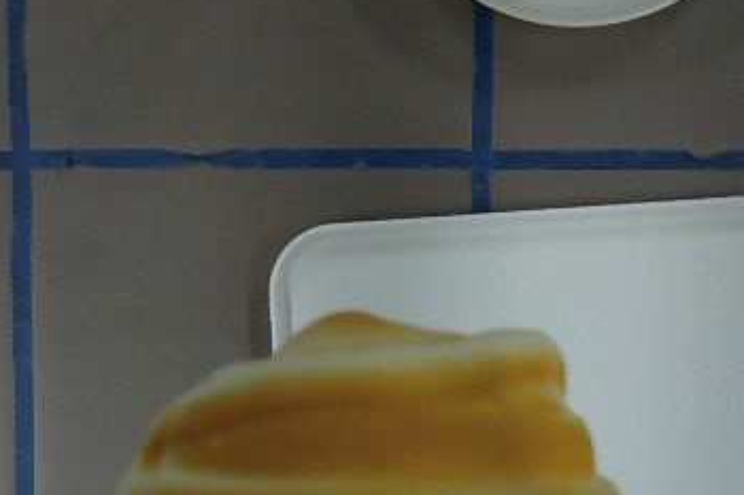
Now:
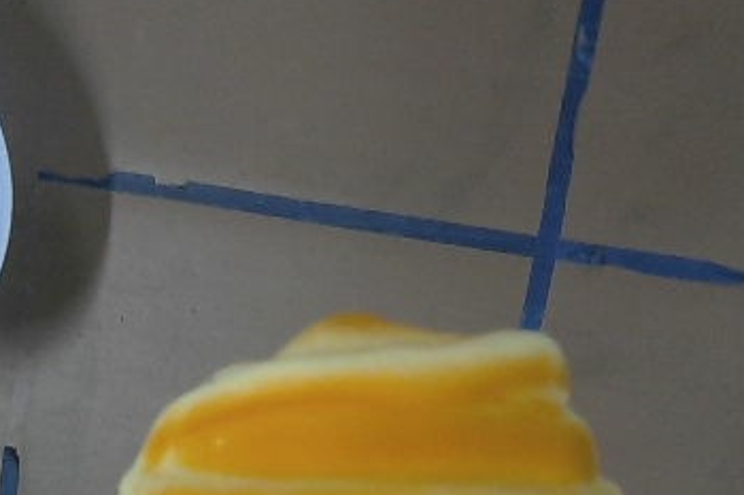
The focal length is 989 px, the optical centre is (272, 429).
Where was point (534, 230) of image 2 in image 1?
[7, 146]
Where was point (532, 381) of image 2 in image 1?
moved
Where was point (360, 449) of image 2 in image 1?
moved
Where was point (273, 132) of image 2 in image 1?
out of view
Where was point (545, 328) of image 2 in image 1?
[34, 230]
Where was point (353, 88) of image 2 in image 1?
out of view
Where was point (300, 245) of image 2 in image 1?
out of view
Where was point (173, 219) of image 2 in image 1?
out of view
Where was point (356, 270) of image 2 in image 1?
out of view
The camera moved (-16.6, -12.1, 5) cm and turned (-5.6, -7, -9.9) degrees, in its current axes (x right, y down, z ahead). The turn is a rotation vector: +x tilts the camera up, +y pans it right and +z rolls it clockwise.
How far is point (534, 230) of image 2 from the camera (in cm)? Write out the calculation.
Match in image 1: (7, 146)
Lens distortion: small
Corrected for the turn = (7, 146) rotated by (5.6, 7, 9.9) degrees = (187, 14)
Parallax in x = 187 − 534 = -347 px
Pixels from centre = 187 − 272 = -85 px
Depth = (focal length × move right − pixels from centre × move ahead) ÷ parallax = (989 × (-16.6) − (-85) × 5) ÷ (-347) = (-16417.4 − (-425)) ÷ (-347) = -15992.4 ÷ (-347) = 46.1 cm
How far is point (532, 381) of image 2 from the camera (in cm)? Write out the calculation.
Match in image 1: it moved, so can't triangulate
Depth by eye ≈ 12.9 cm
